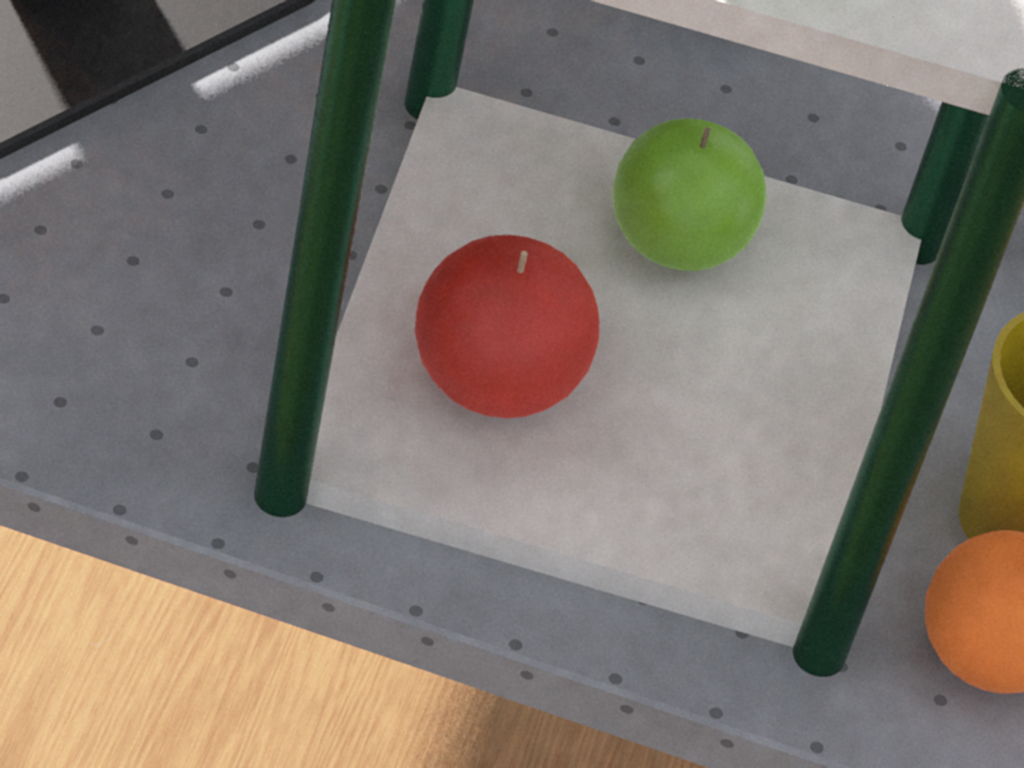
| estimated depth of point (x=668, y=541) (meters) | 1.41 |
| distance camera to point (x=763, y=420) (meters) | 1.46 |
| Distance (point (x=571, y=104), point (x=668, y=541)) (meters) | 0.25 |
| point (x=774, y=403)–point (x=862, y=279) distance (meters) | 0.08 |
